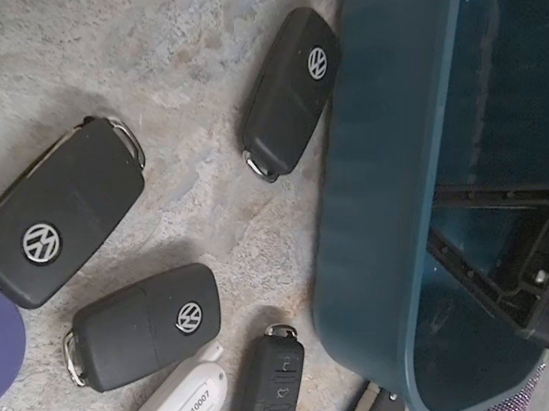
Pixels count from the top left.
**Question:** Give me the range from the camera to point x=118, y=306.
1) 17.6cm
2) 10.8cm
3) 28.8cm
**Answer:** 1

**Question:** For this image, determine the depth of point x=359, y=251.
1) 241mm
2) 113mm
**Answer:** 1

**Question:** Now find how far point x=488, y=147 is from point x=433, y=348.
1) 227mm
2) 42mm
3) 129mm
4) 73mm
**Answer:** 3

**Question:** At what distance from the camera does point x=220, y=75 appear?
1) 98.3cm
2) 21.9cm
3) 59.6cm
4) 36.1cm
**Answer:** 2

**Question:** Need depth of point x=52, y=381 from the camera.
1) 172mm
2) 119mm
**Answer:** 1

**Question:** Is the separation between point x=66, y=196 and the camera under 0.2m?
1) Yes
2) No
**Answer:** 1

